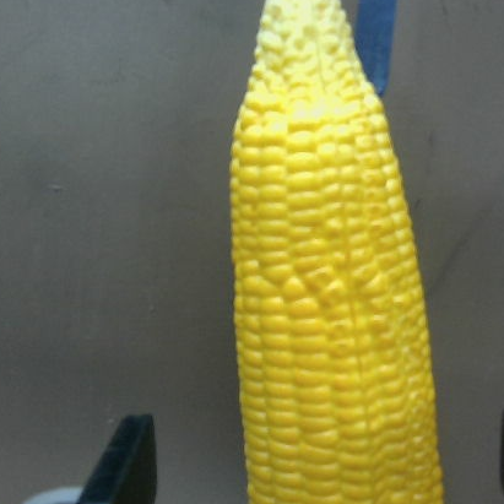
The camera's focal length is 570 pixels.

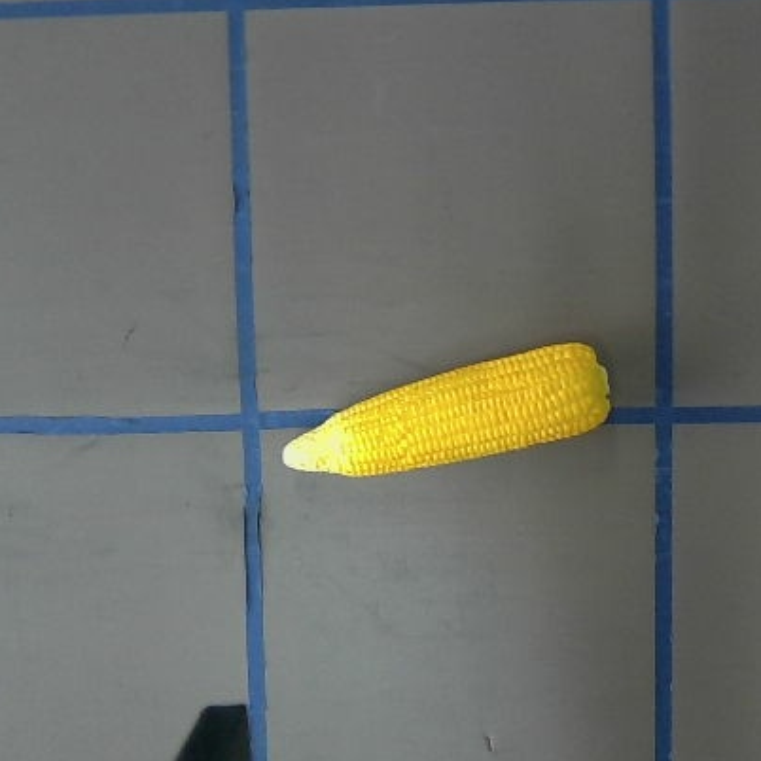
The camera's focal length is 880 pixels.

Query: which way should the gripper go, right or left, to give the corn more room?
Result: Left
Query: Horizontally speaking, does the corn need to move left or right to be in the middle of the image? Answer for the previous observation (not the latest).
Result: Left
